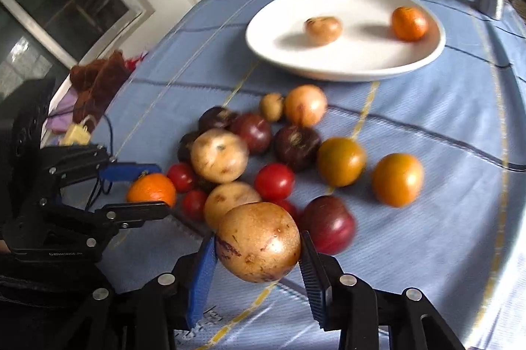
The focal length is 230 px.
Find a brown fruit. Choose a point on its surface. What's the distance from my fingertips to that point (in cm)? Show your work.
Where the fingertips would meet: pixel (260, 242), depth ≈ 12.9 cm
Brown fruit: pixel (257, 238), depth ≈ 10.1 cm
Forward = object depth - fingertip depth = 10.1 - 12.9 = -2.8 cm
Right of the fingertips ≈ -0.1 cm
Down from the fingertips ≈ -1.0 cm
Straight-line distance = √(forward² + right² + down²) = √((-2.8)² + (-0.1)² + (-1.0)²) = 3.0 cm
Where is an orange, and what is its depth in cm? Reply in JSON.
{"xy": [155, 186], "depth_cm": 17.6}
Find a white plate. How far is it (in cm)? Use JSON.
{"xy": [367, 52], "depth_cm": 21.3}
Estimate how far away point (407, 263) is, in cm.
12.9
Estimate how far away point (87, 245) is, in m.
0.11
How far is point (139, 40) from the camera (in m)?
1.05
